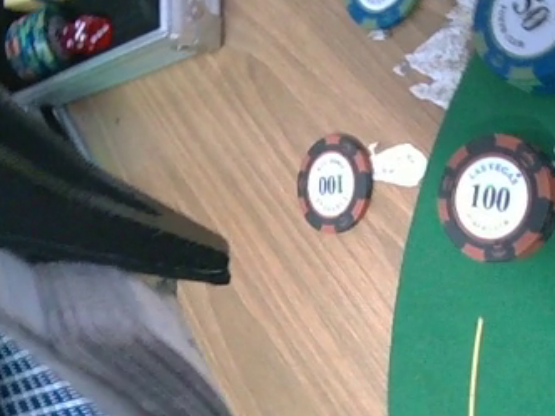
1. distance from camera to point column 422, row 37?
23.8 cm, roughly.
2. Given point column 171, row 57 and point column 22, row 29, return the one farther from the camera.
I'd go with point column 22, row 29.
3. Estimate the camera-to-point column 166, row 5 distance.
Estimated at 30.8 cm.
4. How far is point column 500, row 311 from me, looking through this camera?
I'd say 20.8 cm.
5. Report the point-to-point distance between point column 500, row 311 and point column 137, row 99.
Around 25.8 cm, point to point.
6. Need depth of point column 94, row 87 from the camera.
Looks like 41.5 cm.
